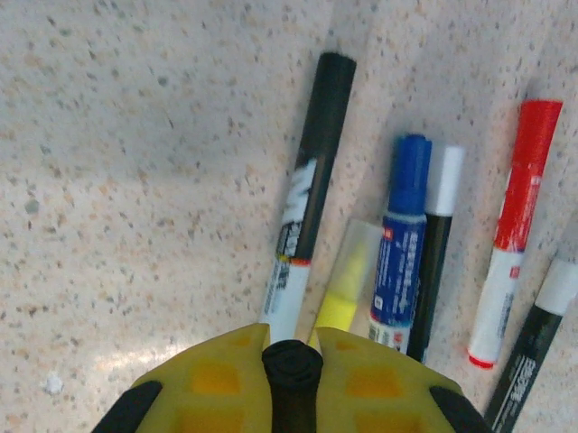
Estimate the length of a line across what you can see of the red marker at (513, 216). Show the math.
Physical span: about 14.4 cm
Endpoints: (476, 366), (543, 99)
Span in pixels = sqrt((543 - 476)^2 + (366 - 99)^2) = 275 px
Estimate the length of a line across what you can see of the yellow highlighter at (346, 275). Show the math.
Physical span: about 1.5 cm
Endpoints: (333, 270), (365, 282)
Span in pixels = sqrt((365 - 333)^2 + (282 - 270)^2) = 34 px
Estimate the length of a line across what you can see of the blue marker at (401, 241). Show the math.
Physical span: about 1.8 cm
Endpoints: (381, 239), (423, 245)
Span in pixels = sqrt((423 - 381)^2 + (245 - 239)^2) = 42 px
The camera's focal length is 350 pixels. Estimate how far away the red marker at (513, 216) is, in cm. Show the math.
Depth = focal length * physical span / span in pixels = 350 * 14.4 / 275 = 18.3 cm
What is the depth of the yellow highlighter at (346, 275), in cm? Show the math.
Depth = focal length * physical span / span in pixels = 350 * 1.5 / 34 = 15.4 cm
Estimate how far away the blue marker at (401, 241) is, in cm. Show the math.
Depth = focal length * physical span / span in pixels = 350 * 1.8 / 42 = 15.0 cm
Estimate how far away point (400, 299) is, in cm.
15.7
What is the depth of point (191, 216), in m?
0.138
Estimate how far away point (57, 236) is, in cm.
12.5
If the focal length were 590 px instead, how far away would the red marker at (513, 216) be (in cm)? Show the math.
Depth = focal length * physical span / span in pixels = 590 * 14.4 / 275 = 30.9 cm
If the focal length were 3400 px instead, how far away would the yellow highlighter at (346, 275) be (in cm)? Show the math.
Depth = focal length * physical span / span in pixels = 3400 * 1.5 / 34 = 150.0 cm
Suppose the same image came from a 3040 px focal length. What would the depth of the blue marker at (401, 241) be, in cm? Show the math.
Depth = focal length * physical span / span in pixels = 3040 * 1.8 / 42 = 130.3 cm
